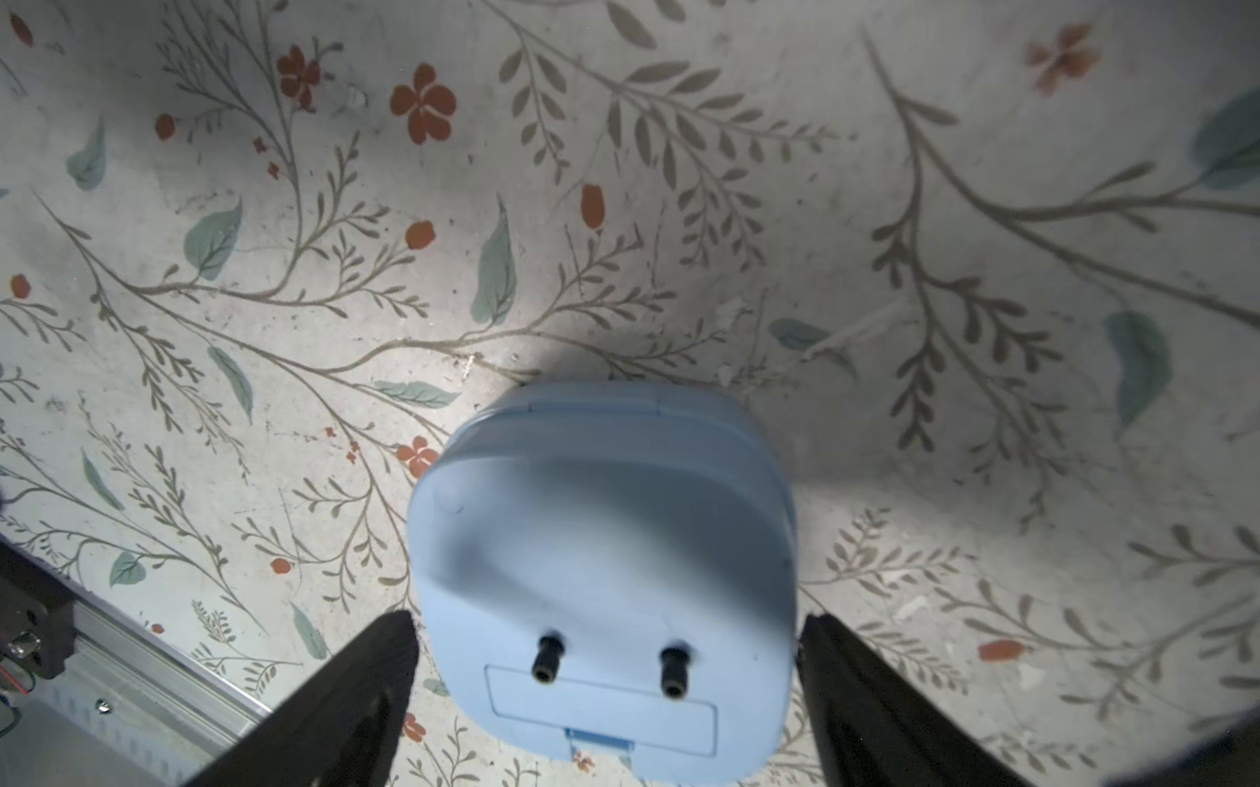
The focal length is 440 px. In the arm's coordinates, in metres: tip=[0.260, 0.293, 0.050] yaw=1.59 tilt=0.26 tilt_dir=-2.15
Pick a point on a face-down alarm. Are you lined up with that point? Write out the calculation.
Face-down alarm: at (607, 532)
Going straight down, the gripper lands at: (617, 622)
Gap right in the picture ≈ -0.002 m
Gap up in the picture ≈ 0.022 m
Picture right, in the arm's axes = (cos(yaw), sin(yaw)) = (cos(1.59), sin(1.59)) = (-0.019, 1.000)
Picture up, in the arm's axes = (-sin(yaw), cos(yaw)) = (-1.000, -0.019)
Move = gap right × picture right + gap up × picture up = -0.002 × (-0.019, 1.000) + 0.022 × (-1.000, -0.019) = (-0.022, -0.002) m
New position = tip + move = (0.260, 0.293) + (-0.022, -0.002) = (0.238, 0.291) m
Length of the move = √((-0.022)² + (-0.002)²) = 0.022 m
Lined up (within 0.02 m)? 0.022 ≥ 0.02, so no
